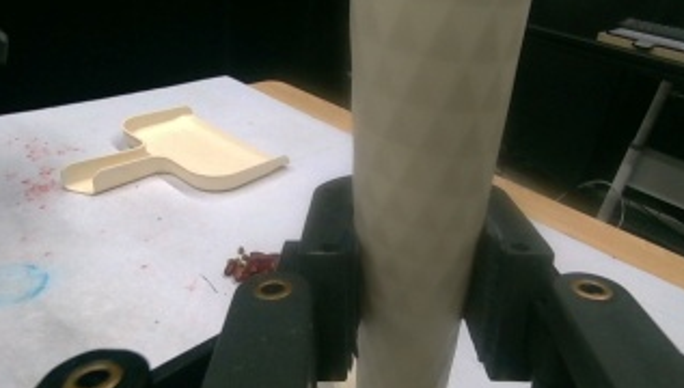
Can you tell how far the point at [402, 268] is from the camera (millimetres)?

Around 81 millimetres.

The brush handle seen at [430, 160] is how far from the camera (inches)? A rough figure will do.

The brush handle seen at [430, 160] sits about 3 inches away.

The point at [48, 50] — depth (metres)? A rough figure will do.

About 1.11 metres.

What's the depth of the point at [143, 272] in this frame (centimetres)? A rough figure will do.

Close to 35 centimetres.

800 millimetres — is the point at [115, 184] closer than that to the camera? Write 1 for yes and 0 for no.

1

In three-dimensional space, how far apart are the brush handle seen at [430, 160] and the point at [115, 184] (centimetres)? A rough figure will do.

Looks like 44 centimetres.

